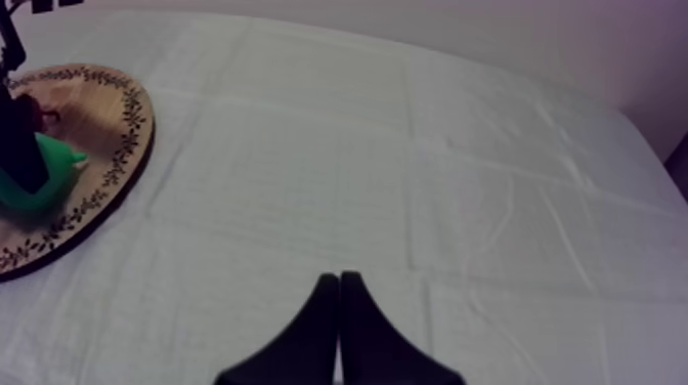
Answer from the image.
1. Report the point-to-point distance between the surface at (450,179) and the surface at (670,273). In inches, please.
It comes to 13.6 inches.
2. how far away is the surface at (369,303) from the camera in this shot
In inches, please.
3.6 inches from the camera.
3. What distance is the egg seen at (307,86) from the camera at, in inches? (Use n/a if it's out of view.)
n/a
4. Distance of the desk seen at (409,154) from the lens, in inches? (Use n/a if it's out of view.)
That's 16.6 inches.
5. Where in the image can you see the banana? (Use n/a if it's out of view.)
n/a
